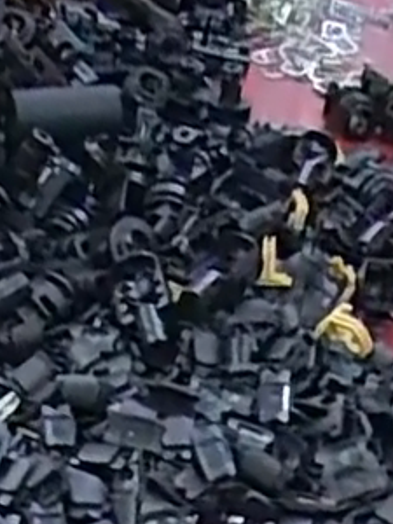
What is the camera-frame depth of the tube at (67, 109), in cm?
58.7
